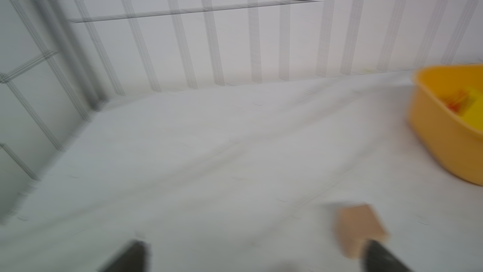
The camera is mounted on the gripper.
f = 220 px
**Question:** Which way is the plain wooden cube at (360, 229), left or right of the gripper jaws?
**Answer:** right

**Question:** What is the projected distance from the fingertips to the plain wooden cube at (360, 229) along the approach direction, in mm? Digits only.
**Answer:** 62

